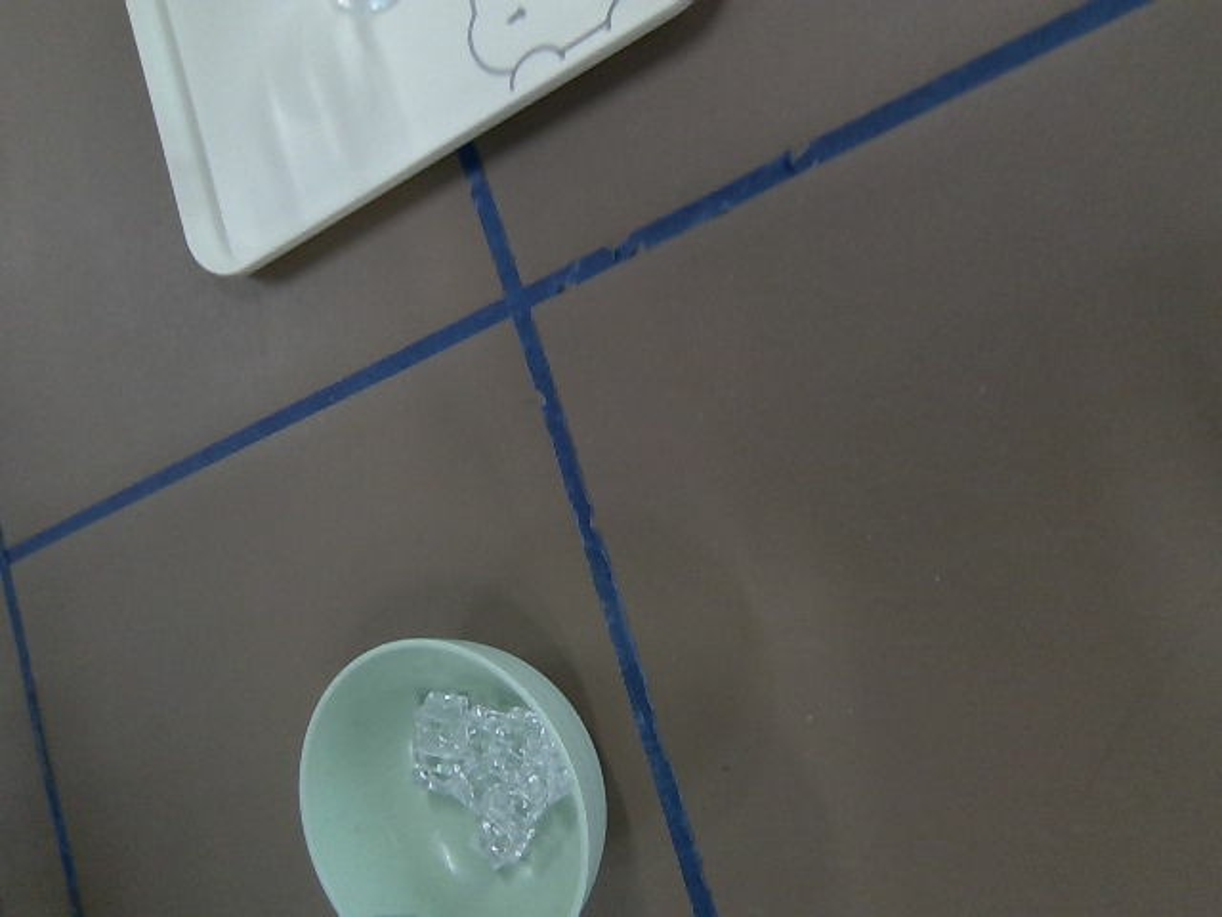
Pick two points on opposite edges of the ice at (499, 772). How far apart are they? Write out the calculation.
Real size ≈ 7.0 cm
Endpoints: (431, 694), (539, 818)
Apparent size = √((539 - 431)² + (818 - 694)²) = 164 px
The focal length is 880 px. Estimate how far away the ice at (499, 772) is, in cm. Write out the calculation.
Distance from the camera = focal length × real size / apparent size = 880 × 7.0 / 164 = 37.6 cm
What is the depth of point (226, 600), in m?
0.467
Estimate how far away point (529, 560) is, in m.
0.387
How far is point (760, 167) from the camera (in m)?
0.342
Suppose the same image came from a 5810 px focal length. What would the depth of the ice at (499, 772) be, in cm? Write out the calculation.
Distance from the camera = focal length × real size / apparent size = 5810 × 7.0 / 164 = 248.0 cm
